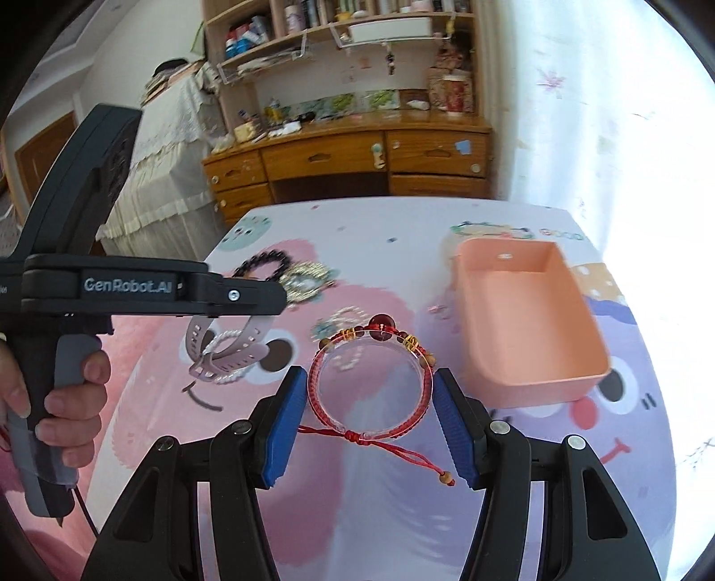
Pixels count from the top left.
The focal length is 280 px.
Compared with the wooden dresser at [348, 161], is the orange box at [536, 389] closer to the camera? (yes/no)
yes

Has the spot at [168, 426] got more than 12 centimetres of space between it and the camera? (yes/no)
yes

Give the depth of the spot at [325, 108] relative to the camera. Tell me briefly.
The depth of the spot at [325, 108] is 117.7 centimetres.

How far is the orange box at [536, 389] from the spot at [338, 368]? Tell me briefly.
The orange box at [536, 389] and the spot at [338, 368] sit about 17.2 centimetres from each other.

